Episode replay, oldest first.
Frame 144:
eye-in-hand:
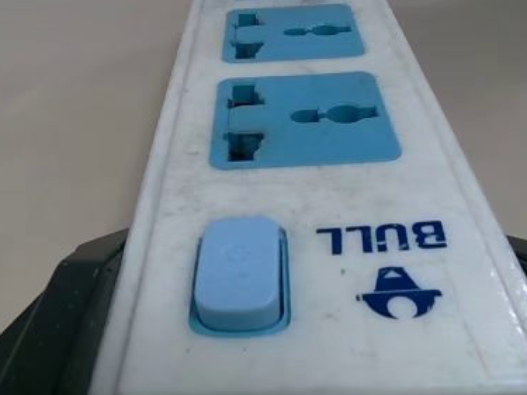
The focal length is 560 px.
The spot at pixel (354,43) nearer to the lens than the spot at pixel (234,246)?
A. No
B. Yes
A
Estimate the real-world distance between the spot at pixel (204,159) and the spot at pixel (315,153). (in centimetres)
1.8 cm
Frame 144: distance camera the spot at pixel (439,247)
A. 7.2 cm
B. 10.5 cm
A
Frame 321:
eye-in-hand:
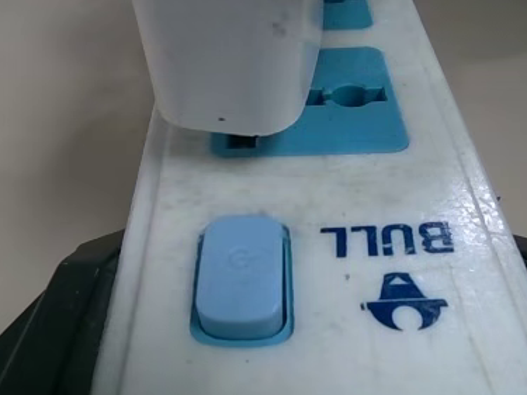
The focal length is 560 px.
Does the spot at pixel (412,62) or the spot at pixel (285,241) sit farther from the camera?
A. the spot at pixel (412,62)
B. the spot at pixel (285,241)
A
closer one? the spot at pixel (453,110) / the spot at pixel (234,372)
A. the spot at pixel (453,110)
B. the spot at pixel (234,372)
B
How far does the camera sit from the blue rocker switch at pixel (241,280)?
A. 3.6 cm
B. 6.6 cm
B
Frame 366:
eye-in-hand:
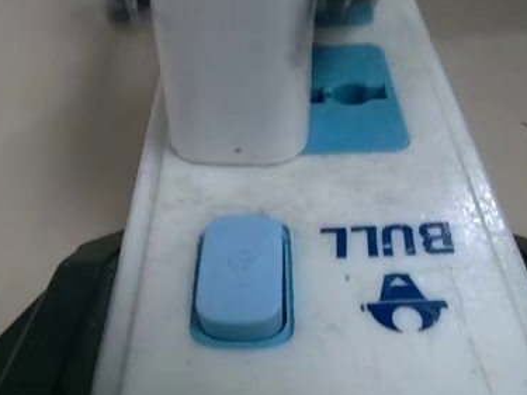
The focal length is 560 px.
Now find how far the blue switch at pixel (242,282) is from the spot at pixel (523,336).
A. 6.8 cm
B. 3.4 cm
B
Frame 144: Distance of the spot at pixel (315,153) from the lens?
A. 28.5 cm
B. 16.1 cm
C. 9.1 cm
C
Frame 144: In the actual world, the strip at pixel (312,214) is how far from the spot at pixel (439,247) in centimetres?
1.8 cm
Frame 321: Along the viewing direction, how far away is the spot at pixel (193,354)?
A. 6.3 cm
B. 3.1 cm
A
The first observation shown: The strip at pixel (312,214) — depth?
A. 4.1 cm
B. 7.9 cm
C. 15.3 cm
B
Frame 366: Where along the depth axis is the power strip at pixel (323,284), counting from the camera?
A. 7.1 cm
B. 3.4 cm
A
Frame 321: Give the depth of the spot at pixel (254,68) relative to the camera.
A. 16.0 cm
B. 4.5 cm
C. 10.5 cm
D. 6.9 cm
D
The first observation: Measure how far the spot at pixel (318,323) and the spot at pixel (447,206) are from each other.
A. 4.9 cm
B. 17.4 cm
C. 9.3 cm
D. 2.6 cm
D
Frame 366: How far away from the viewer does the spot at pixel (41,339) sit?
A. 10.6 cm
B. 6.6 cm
B
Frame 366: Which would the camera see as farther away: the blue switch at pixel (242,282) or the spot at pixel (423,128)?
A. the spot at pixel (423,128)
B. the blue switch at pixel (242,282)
A
